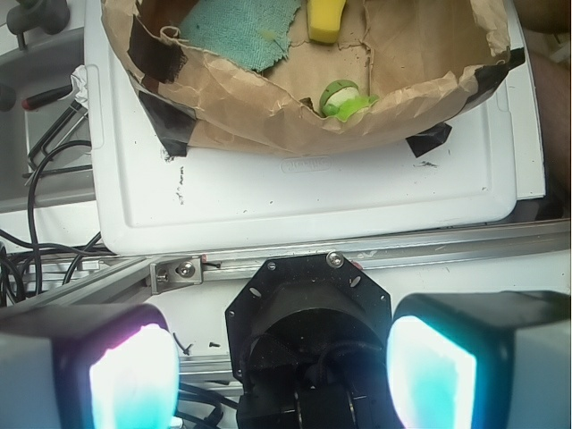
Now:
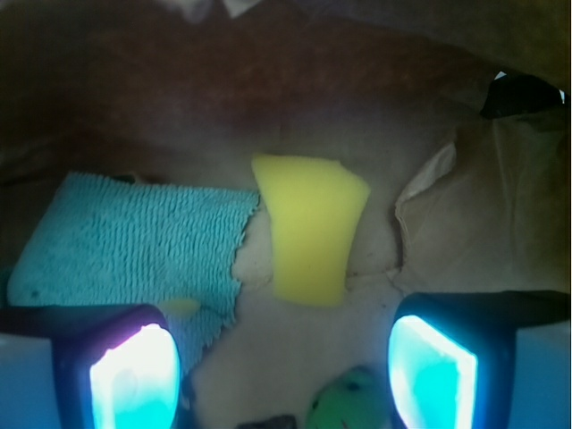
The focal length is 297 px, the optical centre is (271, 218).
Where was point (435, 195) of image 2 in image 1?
[383, 6]
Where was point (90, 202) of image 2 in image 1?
out of view
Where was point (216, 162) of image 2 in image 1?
out of view
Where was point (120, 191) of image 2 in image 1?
out of view
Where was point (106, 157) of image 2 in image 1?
out of view
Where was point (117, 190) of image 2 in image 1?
out of view
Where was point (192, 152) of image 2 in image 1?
out of view
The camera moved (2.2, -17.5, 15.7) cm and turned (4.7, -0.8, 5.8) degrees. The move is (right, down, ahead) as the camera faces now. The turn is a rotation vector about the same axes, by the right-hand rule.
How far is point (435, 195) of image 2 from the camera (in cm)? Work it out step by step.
Same point in image 1: (383, 6)
Lens distortion: too large to triangulate
Depth by eye ≈ 11.6 cm
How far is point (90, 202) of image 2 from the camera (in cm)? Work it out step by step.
Same point in image 1: out of view, so can't triangulate
Depth by eye ≈ 11.0 cm
